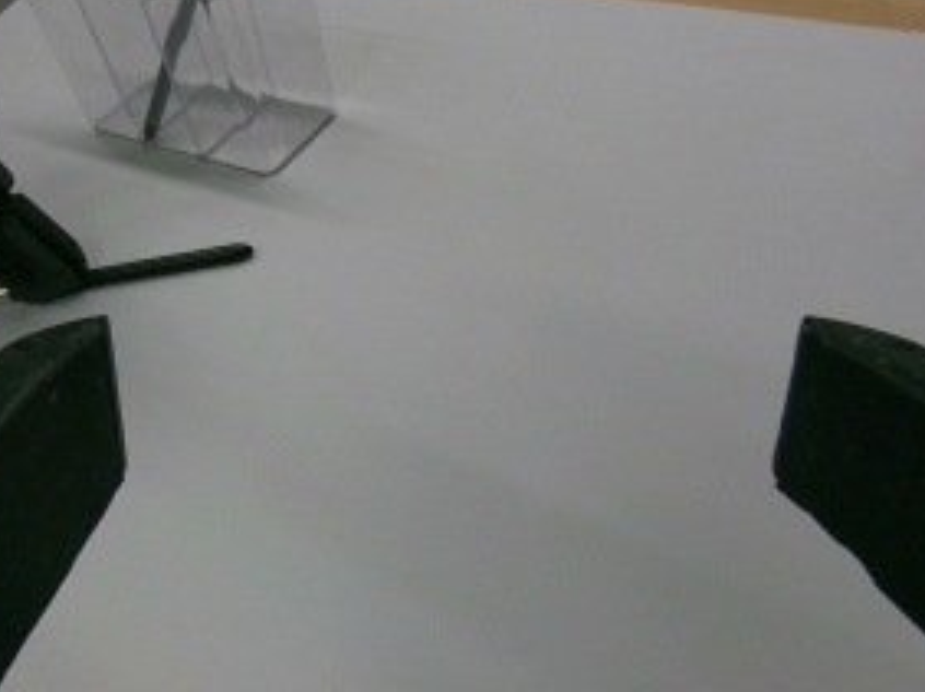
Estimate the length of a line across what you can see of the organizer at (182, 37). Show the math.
Real size ≈ 13.2 cm
Edges: (47, 39), (319, 39)
Apparent size = 319 - 47 = 272 px
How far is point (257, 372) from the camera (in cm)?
25.0
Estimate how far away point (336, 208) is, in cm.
30.7
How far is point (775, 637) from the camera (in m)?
0.170
